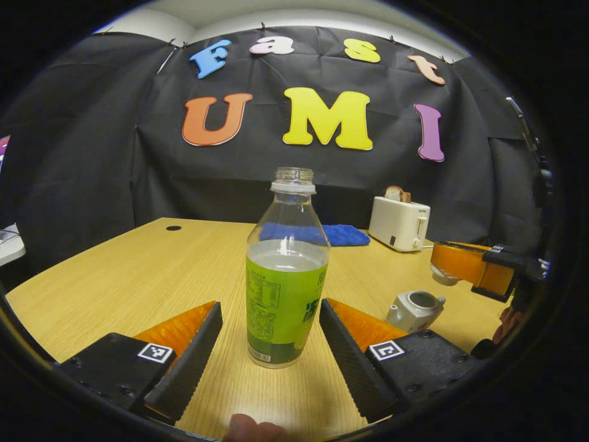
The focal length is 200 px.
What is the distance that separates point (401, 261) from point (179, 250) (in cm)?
53.3

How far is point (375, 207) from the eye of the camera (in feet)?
2.085

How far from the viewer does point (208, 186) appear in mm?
643

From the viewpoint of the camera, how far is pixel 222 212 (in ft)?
2.216

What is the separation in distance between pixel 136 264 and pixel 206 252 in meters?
0.160

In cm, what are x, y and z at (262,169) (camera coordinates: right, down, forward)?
(-10.3, -19.7, 63.3)

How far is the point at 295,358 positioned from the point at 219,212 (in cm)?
62.8

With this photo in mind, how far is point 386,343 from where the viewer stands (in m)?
0.072

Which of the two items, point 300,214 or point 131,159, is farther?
point 131,159

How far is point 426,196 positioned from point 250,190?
2.408ft

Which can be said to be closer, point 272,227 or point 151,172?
point 272,227

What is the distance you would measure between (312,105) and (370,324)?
2.377 feet

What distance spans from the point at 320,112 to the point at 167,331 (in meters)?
0.746

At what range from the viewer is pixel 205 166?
62.8cm

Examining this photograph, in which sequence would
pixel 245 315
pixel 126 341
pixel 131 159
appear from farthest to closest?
pixel 131 159 → pixel 245 315 → pixel 126 341

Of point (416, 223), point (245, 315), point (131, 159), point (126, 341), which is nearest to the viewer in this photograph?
point (126, 341)

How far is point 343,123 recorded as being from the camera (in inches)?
23.92

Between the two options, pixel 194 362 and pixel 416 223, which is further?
pixel 416 223

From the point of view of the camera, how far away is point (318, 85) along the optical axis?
0.576 m

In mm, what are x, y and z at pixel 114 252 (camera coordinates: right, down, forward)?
(-400, 80, 296)

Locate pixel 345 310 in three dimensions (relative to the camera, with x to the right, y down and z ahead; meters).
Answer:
(0.038, 0.072, 0.124)

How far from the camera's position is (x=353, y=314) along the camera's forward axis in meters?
0.118

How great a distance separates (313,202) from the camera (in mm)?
654
